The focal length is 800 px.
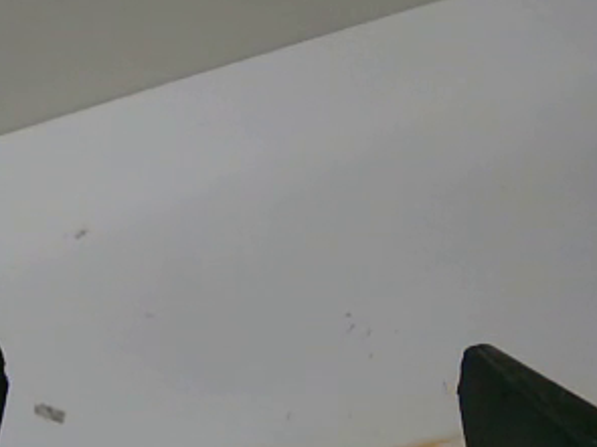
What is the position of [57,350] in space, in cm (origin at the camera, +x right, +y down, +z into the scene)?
(-20.6, 10.9, 66.5)

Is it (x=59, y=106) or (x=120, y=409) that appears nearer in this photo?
(x=120, y=409)

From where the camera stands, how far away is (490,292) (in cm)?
59.2

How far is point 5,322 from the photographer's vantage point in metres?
0.694

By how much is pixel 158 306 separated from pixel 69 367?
91mm

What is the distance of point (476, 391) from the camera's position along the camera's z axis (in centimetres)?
13.9

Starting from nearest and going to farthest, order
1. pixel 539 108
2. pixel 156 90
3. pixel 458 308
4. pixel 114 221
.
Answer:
pixel 458 308, pixel 539 108, pixel 114 221, pixel 156 90

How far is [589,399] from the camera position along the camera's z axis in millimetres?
537

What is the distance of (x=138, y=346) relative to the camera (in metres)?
0.647

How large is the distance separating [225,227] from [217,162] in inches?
2.71

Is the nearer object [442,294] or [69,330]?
[442,294]

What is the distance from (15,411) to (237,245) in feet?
0.765

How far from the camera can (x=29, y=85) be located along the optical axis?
74.6 centimetres

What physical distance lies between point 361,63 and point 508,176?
7.01 inches

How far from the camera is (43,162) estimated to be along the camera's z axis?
77.2cm

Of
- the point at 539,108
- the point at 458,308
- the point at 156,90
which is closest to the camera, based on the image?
the point at 458,308

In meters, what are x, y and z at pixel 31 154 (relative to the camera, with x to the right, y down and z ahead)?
(-0.266, -0.068, 0.781)

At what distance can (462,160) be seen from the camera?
0.650 metres

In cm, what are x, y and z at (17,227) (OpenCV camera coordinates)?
(-26.8, 0.4, 74.3)

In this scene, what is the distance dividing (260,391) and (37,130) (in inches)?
14.82

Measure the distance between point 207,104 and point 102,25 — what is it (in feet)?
0.392

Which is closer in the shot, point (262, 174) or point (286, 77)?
point (262, 174)

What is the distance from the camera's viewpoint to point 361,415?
22.49 inches
